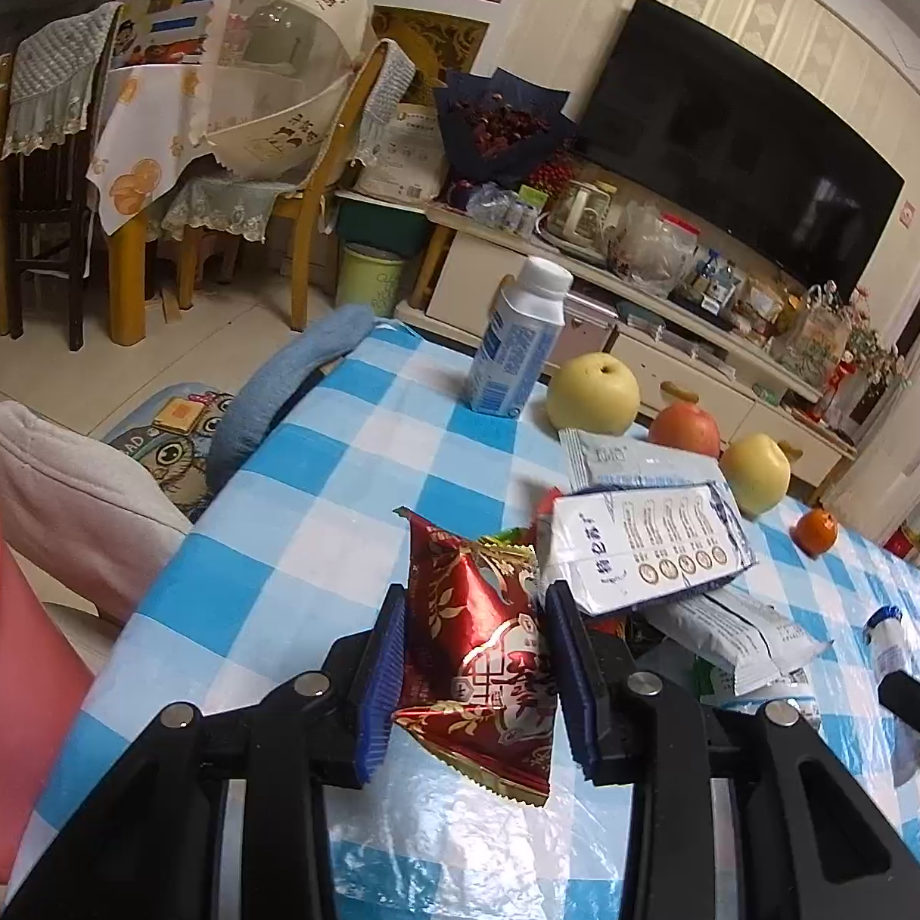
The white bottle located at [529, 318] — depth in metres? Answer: 0.333 meters
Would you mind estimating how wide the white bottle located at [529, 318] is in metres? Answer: 0.054 meters
